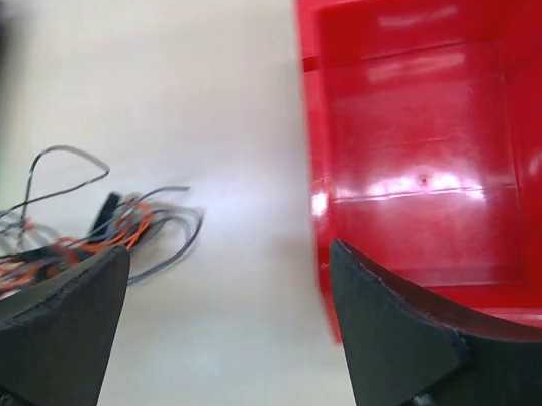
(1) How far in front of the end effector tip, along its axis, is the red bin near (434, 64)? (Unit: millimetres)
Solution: 131 millimeters
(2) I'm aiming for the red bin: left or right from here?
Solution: right
